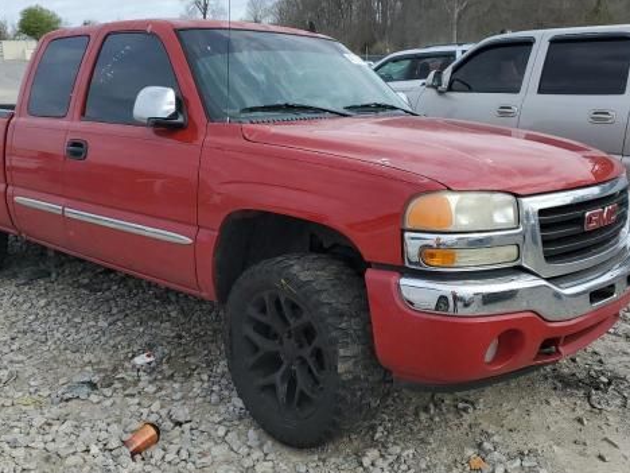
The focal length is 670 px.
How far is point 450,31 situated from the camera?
219 feet

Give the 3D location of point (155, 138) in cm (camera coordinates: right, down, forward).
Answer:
(-79, -49, 329)

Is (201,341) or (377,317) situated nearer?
(377,317)

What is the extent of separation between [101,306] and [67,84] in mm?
1502

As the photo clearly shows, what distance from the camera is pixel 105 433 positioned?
3.02 metres

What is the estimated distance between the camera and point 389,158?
2.57 meters

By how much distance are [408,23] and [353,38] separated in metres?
8.99

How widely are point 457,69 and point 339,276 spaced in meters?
4.64

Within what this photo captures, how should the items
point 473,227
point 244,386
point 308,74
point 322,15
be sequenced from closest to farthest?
point 473,227 → point 244,386 → point 308,74 → point 322,15

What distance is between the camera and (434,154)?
264 cm

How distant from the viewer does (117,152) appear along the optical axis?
3.47 metres

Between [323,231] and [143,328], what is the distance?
1.86 metres

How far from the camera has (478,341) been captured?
2386 mm

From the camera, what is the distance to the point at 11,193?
4.29 m

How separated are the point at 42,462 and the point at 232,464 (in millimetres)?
804

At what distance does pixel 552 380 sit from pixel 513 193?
4.68 ft

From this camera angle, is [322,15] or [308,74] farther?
[322,15]

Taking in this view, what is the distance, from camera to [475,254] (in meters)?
2.42

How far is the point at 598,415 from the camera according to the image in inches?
126

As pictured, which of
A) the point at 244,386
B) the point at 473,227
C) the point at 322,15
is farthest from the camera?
the point at 322,15

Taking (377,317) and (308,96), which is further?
(308,96)

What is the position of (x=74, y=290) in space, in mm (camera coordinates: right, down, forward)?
(-1759, 395, 4840)

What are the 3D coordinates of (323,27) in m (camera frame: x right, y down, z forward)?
(0.76, -18.25, 58.33)
